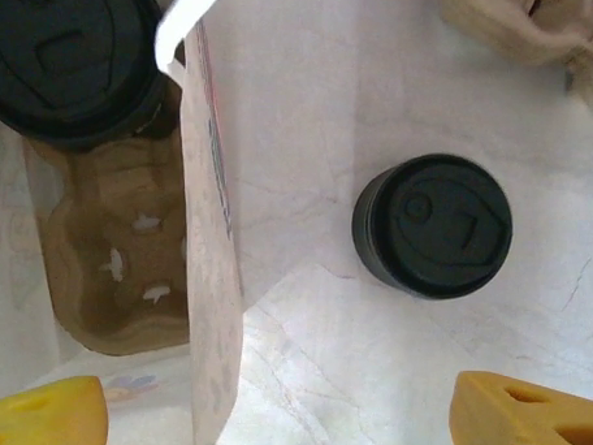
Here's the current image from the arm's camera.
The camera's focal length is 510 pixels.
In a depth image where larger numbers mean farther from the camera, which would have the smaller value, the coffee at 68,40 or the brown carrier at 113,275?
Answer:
The coffee
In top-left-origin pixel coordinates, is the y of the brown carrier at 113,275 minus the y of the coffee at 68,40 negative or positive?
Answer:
Positive
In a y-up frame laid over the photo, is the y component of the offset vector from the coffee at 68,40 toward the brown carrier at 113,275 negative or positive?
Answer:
Negative
